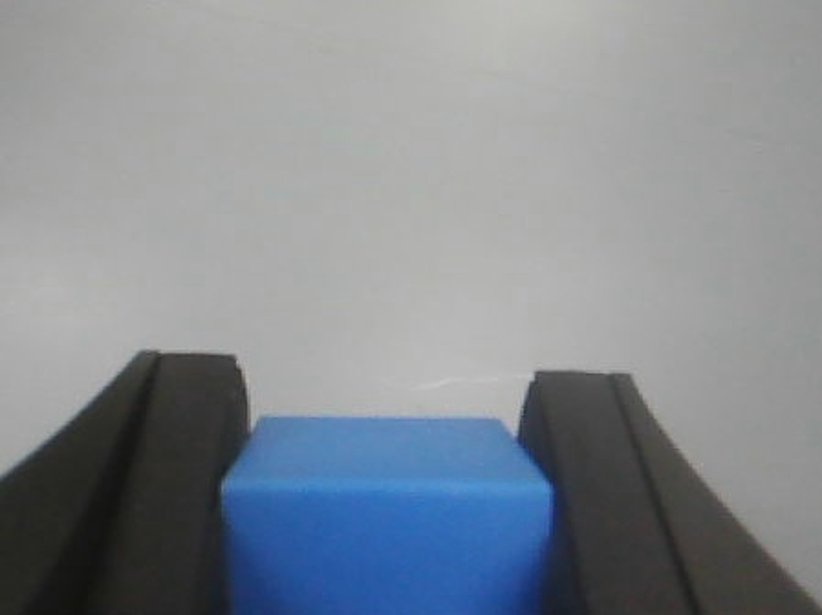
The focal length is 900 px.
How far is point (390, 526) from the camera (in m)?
0.094
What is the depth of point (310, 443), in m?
0.109
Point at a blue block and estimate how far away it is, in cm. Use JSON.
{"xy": [385, 568], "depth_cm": 9.4}
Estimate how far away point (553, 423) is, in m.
0.103
